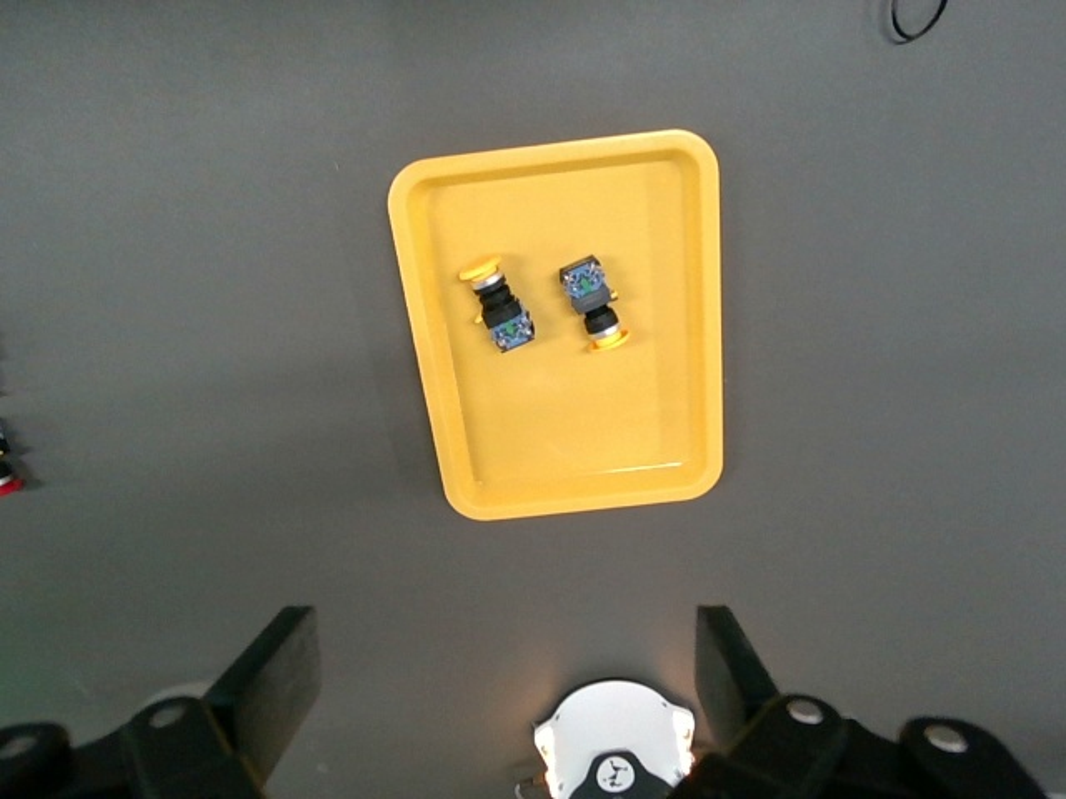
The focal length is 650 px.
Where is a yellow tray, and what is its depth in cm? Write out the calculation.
Pixel: (550, 425)
Edge pixels: (548, 145), (588, 508)
Apparent size = √((588 - 548)² + (508 - 145)²) = 365 px
Actual size ≈ 33.1 cm
Distance from the camera = focal length × actual size / apparent size = 650 × 33.1 / 365 = 58.9 cm
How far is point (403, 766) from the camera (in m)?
0.80
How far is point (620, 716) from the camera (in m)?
0.70
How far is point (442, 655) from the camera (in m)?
0.73
